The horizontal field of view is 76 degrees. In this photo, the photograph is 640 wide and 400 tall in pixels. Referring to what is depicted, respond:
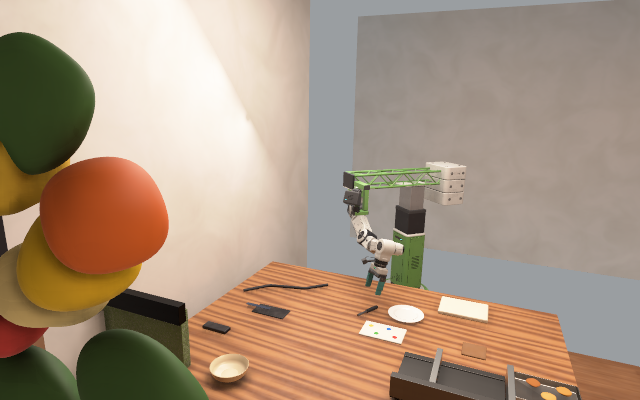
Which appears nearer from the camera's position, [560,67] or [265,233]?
[265,233]

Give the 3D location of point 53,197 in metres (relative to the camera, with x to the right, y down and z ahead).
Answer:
(-0.100, -0.001, 0.153)

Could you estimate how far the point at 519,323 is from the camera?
2016 mm

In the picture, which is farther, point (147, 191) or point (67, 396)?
point (67, 396)

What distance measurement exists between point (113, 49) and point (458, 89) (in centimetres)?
400.4

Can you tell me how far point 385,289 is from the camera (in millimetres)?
2356

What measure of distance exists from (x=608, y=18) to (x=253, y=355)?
15.241 ft

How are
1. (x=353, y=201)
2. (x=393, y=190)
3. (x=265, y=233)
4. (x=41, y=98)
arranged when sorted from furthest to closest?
(x=393, y=190) → (x=265, y=233) → (x=353, y=201) → (x=41, y=98)

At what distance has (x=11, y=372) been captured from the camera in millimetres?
217

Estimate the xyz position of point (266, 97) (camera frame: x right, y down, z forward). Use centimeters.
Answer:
(-36.3, -69.5, 276.7)

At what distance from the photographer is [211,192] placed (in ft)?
7.64

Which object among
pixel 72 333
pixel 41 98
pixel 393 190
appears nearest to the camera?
pixel 41 98

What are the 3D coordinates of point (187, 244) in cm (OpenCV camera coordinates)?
(-71.0, 23.8, 218.6)

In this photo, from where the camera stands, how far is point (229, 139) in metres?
2.43

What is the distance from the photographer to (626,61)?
13.398 ft

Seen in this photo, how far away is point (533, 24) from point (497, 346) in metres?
3.84

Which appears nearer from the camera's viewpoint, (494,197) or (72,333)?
(72,333)

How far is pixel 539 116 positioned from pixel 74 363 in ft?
15.42

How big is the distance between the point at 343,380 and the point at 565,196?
13.251 feet

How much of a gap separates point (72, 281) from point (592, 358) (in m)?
3.75

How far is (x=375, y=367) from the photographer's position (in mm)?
1658

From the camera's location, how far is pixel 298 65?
3150 millimetres

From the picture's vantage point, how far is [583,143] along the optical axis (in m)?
4.37
